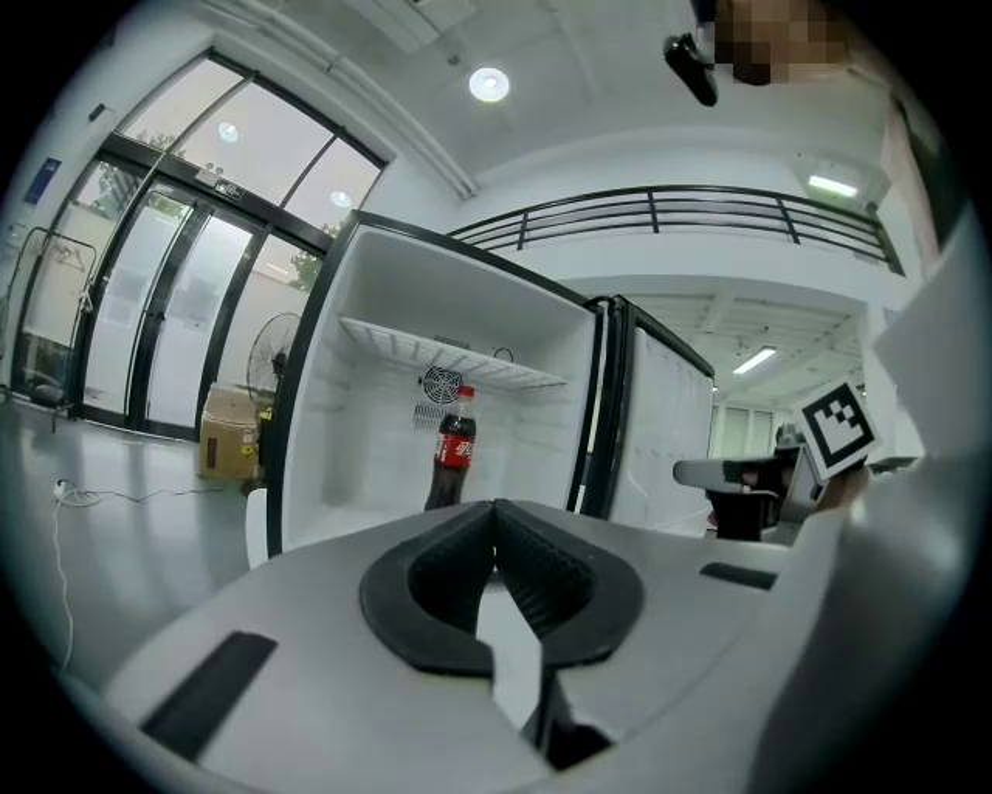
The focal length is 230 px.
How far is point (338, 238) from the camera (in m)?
0.232
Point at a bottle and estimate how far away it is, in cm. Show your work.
Pixel: (456, 434)
Edge pixels: (435, 446), (472, 453)
Apparent span = sqrt((472 - 435)**2 + (453 - 446)**2) = 38 px
Physical span ~ 6.0 cm
Distance = focal length * physical span / apparent span = 230 * 6.0 / 38 = 36.3 cm
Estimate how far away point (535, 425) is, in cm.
44.9
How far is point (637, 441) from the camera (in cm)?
32.8
